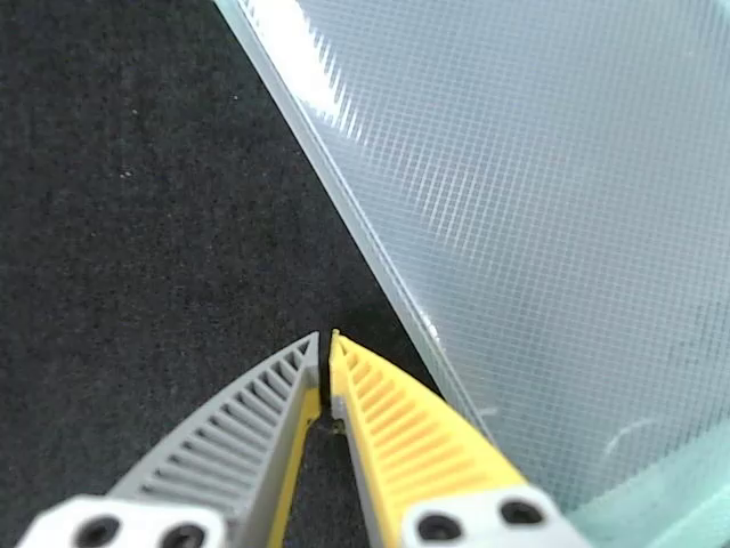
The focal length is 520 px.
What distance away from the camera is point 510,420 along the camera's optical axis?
0.14 m

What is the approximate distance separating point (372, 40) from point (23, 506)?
6.73 inches

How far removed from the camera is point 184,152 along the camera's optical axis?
15.7 centimetres

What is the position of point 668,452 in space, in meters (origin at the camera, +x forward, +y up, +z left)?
(0.137, -0.049, -0.083)

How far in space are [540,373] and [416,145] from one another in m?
0.07

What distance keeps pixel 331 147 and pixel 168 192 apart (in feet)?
0.17

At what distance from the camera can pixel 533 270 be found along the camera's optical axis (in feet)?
0.46

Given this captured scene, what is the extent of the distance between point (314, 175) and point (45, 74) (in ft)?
0.30

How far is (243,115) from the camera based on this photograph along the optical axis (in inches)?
6.20

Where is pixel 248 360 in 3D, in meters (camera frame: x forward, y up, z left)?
(0.152, -0.027, 0.031)

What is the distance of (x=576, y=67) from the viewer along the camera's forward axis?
150 mm

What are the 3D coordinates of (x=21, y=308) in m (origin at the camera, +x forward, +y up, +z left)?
(0.155, -0.012, 0.099)

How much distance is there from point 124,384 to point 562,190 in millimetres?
137

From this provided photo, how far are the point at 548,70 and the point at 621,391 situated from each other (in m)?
0.09

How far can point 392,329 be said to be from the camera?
0.14 m

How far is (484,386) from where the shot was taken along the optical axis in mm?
137

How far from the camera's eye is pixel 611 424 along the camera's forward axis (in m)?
0.14

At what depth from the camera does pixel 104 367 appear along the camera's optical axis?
15.3 cm
